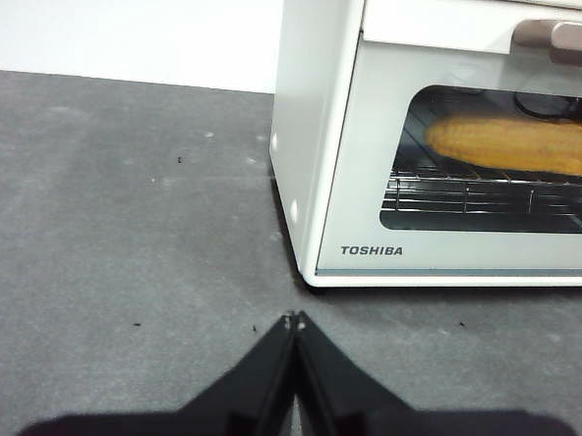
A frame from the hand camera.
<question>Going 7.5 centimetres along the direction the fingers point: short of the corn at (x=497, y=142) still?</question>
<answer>Yes.</answer>
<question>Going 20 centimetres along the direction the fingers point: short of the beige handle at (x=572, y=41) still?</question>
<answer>No.</answer>
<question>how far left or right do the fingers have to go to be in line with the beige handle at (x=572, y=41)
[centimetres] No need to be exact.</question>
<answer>12 centimetres to the right or so.</answer>
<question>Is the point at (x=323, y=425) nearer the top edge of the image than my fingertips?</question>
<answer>No.</answer>
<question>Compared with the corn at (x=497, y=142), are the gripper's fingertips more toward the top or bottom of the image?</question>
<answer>The gripper's fingertips are nearer the bottom of the image than the corn at (x=497, y=142).</answer>
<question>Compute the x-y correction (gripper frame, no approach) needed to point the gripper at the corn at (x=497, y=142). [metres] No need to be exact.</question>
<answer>You'd move 0.11 metres to the right and 0.03 metres up.</answer>
